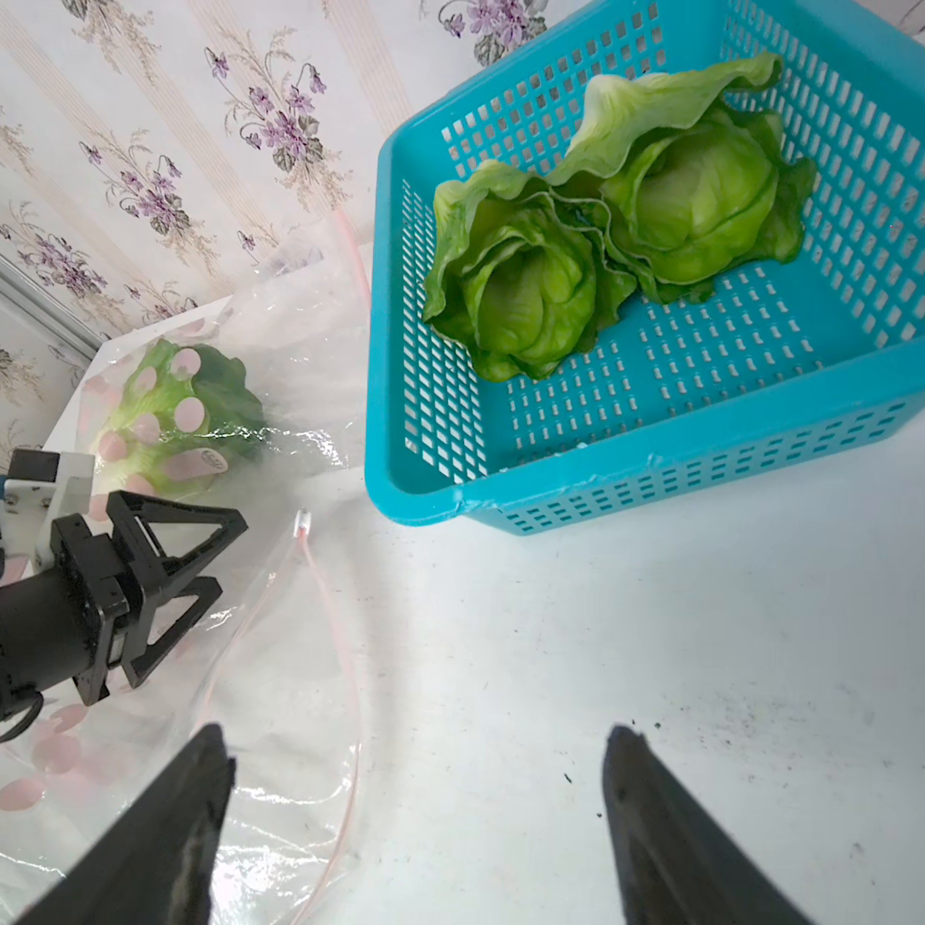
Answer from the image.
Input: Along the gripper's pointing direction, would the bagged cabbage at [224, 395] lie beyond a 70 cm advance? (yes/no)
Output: No
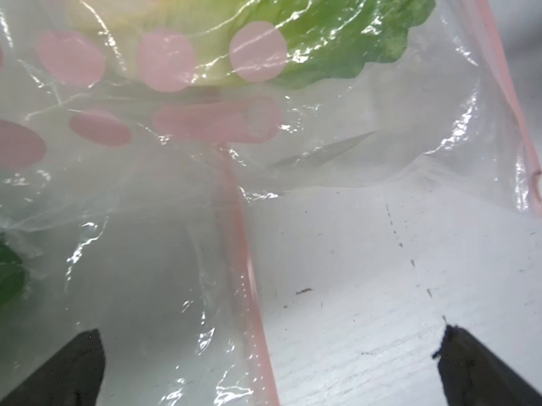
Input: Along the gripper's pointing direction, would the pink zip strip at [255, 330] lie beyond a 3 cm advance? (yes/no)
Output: Yes
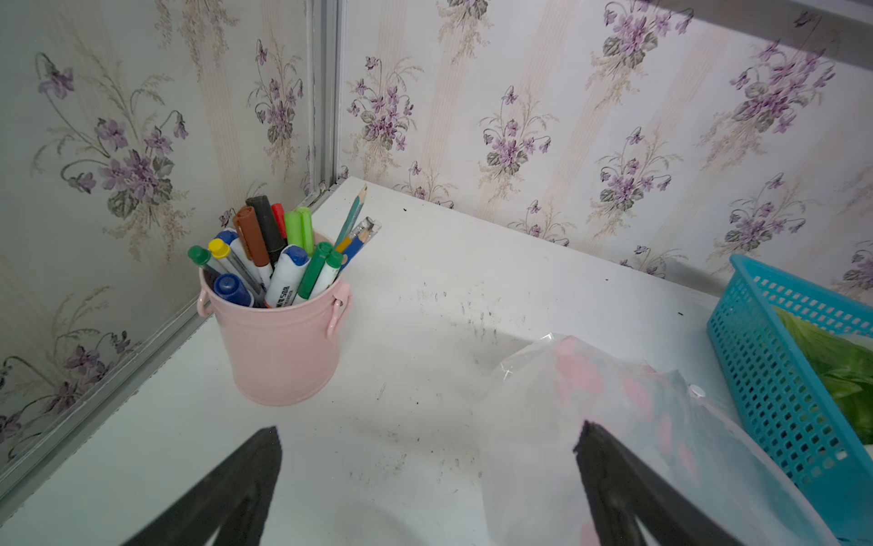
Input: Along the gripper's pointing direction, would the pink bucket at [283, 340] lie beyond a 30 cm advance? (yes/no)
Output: No
